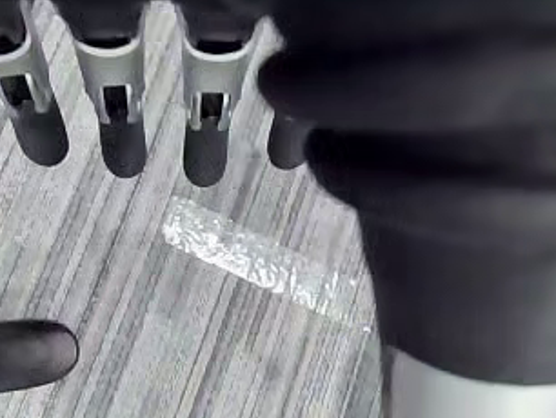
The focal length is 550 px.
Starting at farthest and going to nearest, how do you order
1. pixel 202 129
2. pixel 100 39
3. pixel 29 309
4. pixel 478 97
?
pixel 29 309, pixel 202 129, pixel 100 39, pixel 478 97

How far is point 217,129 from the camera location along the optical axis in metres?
0.194

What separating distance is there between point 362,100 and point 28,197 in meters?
0.515

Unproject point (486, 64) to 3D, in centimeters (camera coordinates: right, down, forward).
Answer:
(2.8, -1.9, 8.6)

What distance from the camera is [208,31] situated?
0.155m

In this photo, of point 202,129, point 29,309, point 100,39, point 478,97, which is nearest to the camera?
point 478,97

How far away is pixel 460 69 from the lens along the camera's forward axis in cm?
8.6

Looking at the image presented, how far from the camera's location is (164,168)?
607 millimetres

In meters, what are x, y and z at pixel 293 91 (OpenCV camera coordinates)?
(0.002, -0.019, 0.096)

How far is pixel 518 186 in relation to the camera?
9.0 cm

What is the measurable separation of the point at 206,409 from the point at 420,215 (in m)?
0.524

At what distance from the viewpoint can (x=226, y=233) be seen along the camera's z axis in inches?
24.42

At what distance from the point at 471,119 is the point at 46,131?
0.130 metres

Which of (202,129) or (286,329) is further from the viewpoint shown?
(286,329)

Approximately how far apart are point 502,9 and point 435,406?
0.077 meters

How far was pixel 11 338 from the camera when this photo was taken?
18.89 inches

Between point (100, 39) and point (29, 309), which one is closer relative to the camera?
point (100, 39)

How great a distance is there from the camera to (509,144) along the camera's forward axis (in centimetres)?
9.0

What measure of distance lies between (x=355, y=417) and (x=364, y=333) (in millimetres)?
99

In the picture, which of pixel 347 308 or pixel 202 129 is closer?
pixel 202 129

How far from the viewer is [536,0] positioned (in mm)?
85

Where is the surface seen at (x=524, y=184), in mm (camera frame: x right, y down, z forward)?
(36, -3, 90)

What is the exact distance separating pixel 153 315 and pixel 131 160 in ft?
1.324
